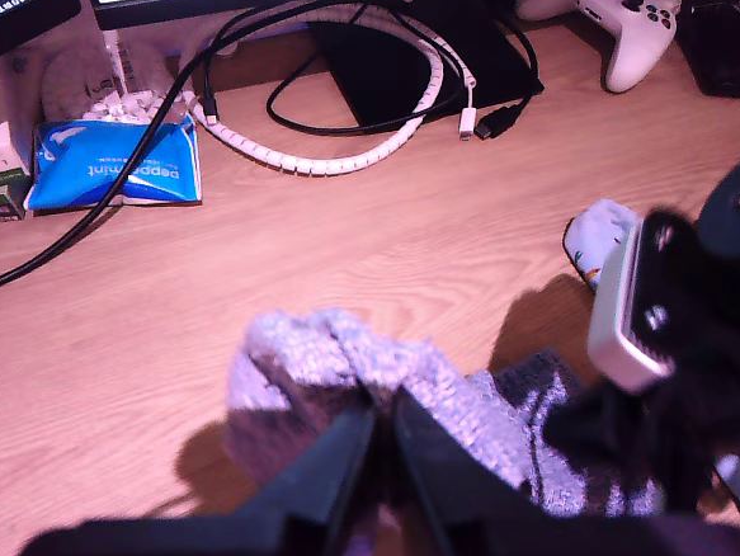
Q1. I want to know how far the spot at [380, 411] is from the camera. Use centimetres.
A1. 11.9 cm from the camera.

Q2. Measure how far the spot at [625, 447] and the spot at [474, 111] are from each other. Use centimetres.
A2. Estimated: 32.2 cm.

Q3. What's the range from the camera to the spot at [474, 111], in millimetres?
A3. Roughly 501 mm from the viewpoint.

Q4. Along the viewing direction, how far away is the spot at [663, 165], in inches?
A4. Depth: 19.6 in.

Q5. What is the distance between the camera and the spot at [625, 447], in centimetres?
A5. It's 27.3 cm away.

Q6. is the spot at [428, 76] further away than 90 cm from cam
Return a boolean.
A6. False

